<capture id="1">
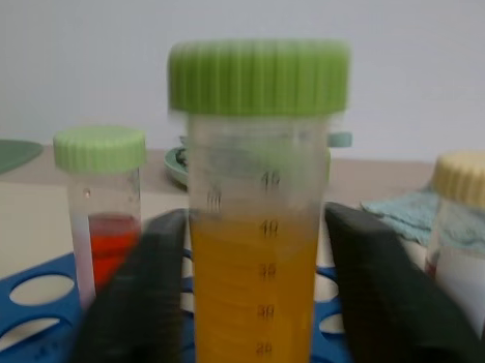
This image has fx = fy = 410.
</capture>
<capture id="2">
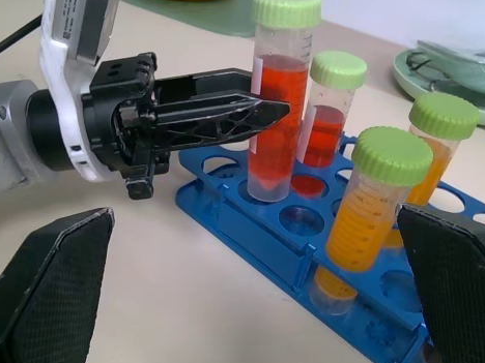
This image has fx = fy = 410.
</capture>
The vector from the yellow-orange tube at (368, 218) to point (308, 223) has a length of 63 mm.
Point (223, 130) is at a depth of 214 mm.
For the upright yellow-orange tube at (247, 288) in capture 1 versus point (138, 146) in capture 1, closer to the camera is the upright yellow-orange tube at (247, 288) in capture 1.
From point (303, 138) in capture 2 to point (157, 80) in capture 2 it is 107 mm.
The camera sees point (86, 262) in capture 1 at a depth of 154 mm.
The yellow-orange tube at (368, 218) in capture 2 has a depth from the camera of 200 mm.
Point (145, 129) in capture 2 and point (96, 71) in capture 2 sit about 38 mm from each other.
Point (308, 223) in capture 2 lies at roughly 259 mm from the camera.
